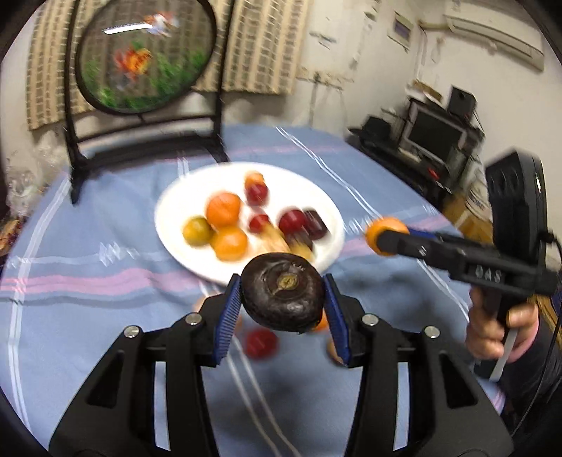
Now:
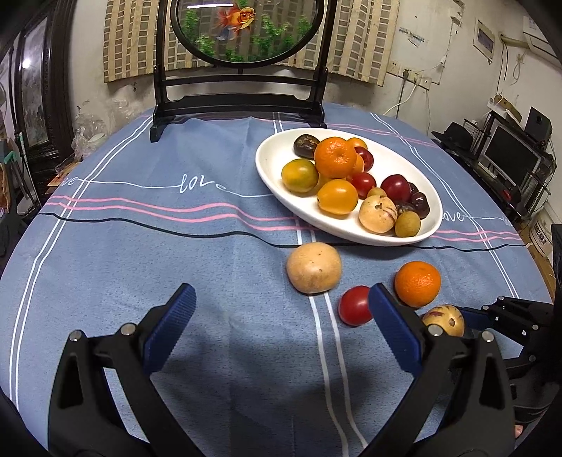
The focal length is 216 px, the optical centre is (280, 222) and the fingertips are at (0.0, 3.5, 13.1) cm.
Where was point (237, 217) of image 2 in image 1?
[149, 280]
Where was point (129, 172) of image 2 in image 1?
[60, 244]
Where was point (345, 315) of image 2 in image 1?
[252, 352]
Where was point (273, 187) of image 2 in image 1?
[171, 251]
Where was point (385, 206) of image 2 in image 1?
[274, 246]
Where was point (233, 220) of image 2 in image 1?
[146, 284]
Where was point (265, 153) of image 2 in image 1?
[165, 210]
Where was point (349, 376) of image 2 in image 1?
[268, 399]
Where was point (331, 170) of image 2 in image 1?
[220, 223]
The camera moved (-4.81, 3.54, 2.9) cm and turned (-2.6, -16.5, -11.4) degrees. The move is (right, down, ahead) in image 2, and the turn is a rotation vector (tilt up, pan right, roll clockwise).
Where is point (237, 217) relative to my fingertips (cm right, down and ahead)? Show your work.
Same point in image 1: (149, 280)
Lens distortion: too large to triangulate
Estimated depth ≈ 20.1 cm
Right of the camera = (x − centre x) × depth ÷ focal length = (237 − 280) × 20.1 ÷ 216 = -4.0 cm
Down from the camera = (y − centre y) × depth ÷ focal length = (217 − 222) × 20.1 ÷ 216 = -0.5 cm
Offset = (right, down, depth) − fingertips = (-4.0, -0.5, 20.1) − (0.0, 3.5, 13.1) = (-4.0, -4.0, 7.0) cm
Between the fingers? no
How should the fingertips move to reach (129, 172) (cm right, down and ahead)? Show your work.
Same point in image 1: (60, 244)
Lens distortion: too large to triangulate
Estimated depth ≈ 24.8 cm
Right of the camera ≈ -21.6 cm
Down from the camera ≈ -7.2 cm
Offset = (right, down, depth) − fingertips = (-21.6, -7.2, 24.8) − (0.0, 3.5, 13.1) = (-21.6, -10.7, 11.7) cm
Between the fingers? no
